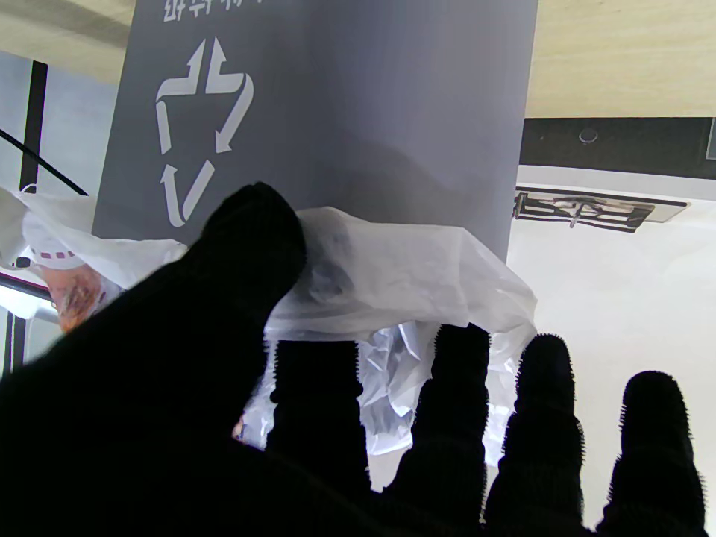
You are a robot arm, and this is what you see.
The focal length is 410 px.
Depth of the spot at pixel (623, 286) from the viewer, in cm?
48.2 cm
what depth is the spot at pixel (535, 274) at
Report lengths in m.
0.537 m
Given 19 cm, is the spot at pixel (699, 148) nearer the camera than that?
nope
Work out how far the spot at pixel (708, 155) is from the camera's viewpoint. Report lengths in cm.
44.9 cm
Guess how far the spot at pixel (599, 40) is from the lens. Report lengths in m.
0.277 m
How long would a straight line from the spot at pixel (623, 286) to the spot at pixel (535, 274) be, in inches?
4.2 in
